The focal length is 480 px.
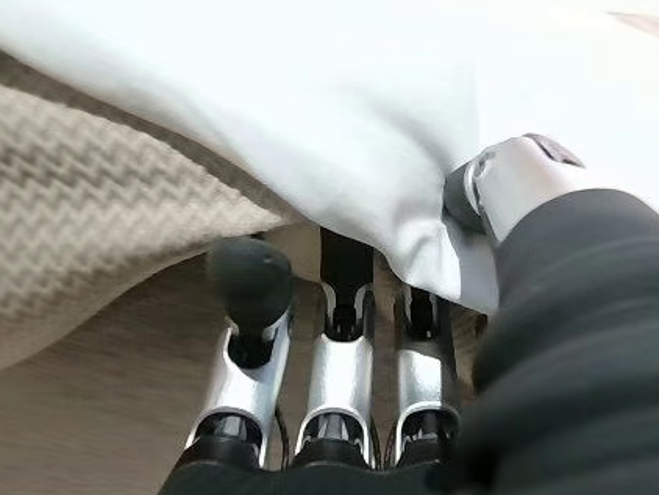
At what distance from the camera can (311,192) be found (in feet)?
0.364

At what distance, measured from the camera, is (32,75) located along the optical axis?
0.370 feet

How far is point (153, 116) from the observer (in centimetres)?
11.2

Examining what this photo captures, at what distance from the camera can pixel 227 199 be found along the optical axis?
116mm

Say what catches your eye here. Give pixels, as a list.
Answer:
- duvet [355, 66]
- beige woven bed cover [28, 222]
